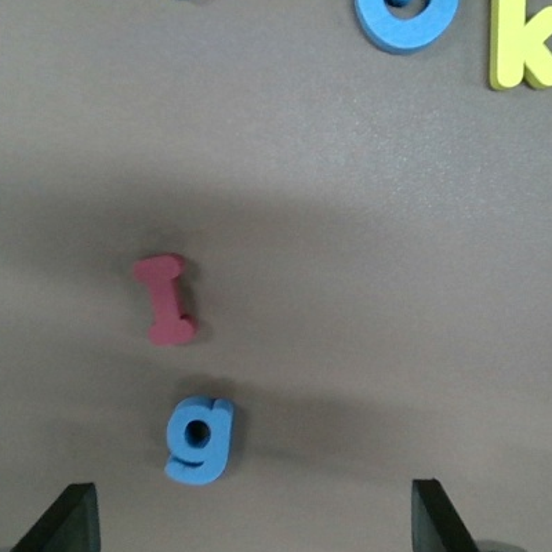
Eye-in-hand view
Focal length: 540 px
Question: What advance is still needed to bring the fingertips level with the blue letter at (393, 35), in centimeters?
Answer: Around 2.4cm forward.

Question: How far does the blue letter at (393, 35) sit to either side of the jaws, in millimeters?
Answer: About 44mm to the right, I think.

